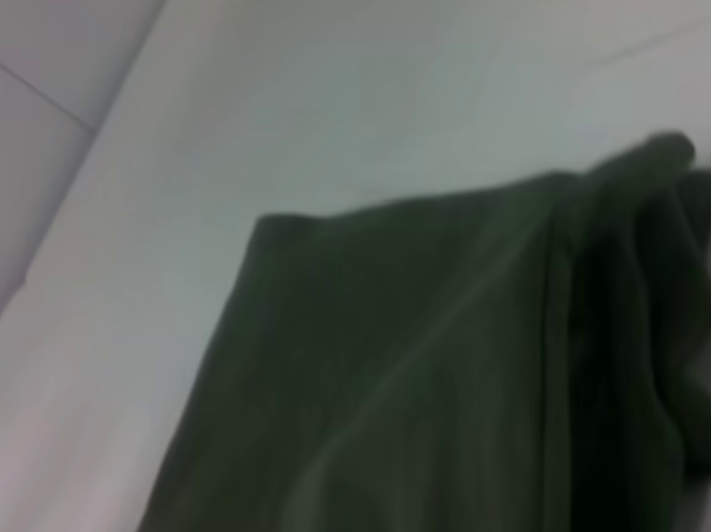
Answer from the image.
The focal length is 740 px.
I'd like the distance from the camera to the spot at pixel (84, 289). Approximately 0.70 m
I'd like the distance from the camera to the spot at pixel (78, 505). Approximately 0.50 m
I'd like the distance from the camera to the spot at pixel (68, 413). Approximately 0.59 m
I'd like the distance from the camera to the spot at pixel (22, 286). Approximately 0.84 m
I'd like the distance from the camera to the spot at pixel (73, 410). Approximately 0.58 m
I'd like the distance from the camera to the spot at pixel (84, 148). Approximately 0.96 m
